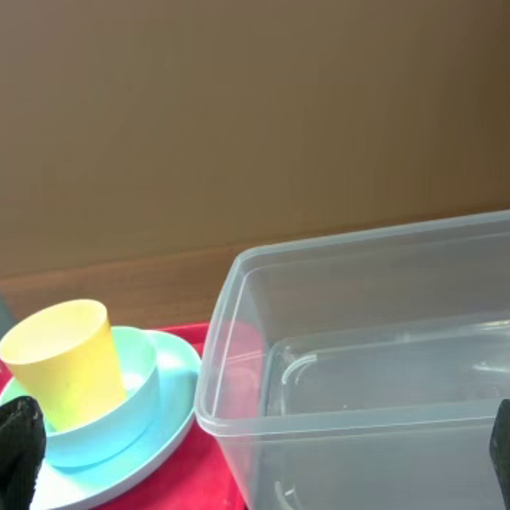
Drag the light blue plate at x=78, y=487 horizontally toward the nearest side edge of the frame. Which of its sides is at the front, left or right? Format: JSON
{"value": "left"}
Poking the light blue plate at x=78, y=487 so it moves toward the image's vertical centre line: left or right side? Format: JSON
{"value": "left"}
